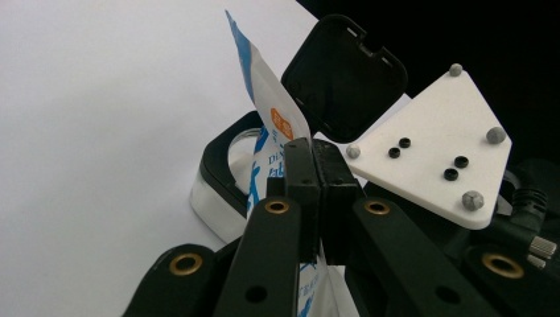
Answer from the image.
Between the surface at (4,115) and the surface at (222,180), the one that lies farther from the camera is the surface at (4,115).
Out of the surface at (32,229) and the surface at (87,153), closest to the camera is the surface at (32,229).
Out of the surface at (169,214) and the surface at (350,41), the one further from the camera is the surface at (169,214).
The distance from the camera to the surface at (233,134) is 20.1 cm.
